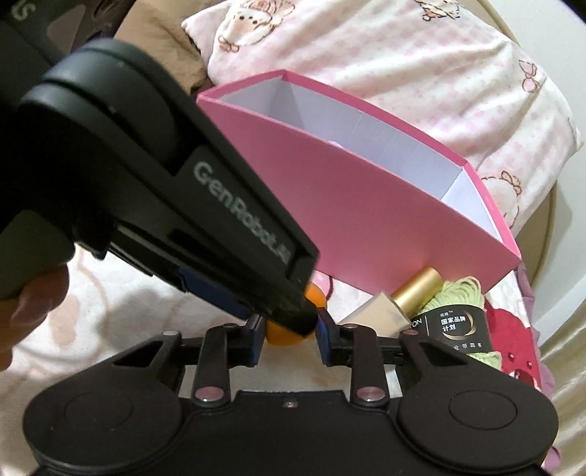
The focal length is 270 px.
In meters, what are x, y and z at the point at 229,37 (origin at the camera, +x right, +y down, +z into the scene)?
(-0.090, -0.330, 0.310)

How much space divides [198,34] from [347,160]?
38.4 cm

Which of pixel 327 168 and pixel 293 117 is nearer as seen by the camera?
pixel 327 168

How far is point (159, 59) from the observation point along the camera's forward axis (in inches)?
13.04

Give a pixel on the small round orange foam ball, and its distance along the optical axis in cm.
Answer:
(284,339), 14.9 cm

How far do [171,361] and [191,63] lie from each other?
436 mm

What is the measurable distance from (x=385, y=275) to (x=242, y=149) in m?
0.150

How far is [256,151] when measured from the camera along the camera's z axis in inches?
6.94

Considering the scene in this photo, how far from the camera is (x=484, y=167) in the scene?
1.032ft

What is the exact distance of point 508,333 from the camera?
249mm

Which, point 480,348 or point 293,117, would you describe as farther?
point 293,117

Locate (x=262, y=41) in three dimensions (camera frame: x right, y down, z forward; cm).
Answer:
(-3.9, -31.3, 30.8)

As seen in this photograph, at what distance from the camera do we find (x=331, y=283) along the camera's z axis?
0.766 ft

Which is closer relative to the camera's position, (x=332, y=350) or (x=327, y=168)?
(x=332, y=350)

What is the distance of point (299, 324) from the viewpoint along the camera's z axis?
12.0cm

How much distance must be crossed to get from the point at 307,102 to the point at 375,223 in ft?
0.735

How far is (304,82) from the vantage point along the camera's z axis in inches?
11.83

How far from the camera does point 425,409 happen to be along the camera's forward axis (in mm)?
48
